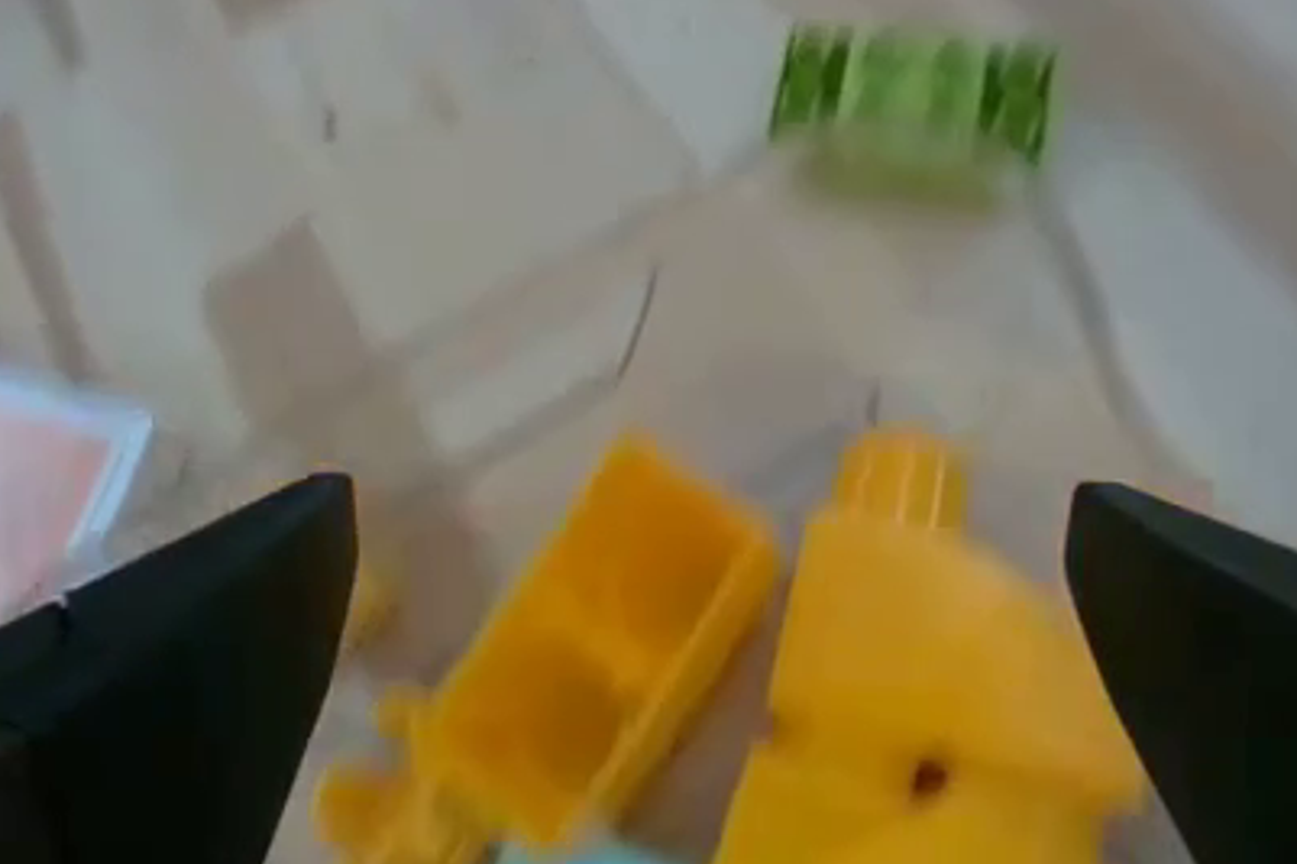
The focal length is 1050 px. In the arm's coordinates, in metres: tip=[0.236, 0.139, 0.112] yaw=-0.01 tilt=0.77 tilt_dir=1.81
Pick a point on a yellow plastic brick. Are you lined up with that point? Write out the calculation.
Yellow plastic brick: pixel (900, 483)
Where the gripper would land if lowered straight down: (792, 623)
Gap right in the image ~ 0.023 m
Gap up in the image ~ 0.027 m
Image right, in the arm's axes = (cos(yaw), sin(yaw)) = (cos(-0.01), sin(-0.01)) = (1.000, -0.010)
Image up, in the arm's axes = (-sin(yaw), cos(yaw)) = (0.010, 1.000)
Move = gap right * image right + gap up * image up = 0.023 * (1.000, -0.010) + 0.027 * (0.010, 1.000) = (0.023, 0.027) m
New position = tip + move = (0.236, 0.139) + (0.023, 0.027) = (0.259, 0.166) m
Length of the move = sqrt(0.023**2 + 0.027**2) = 0.035 m
Lined up (within 0.02 m)? 0.035 >= 0.02, so no
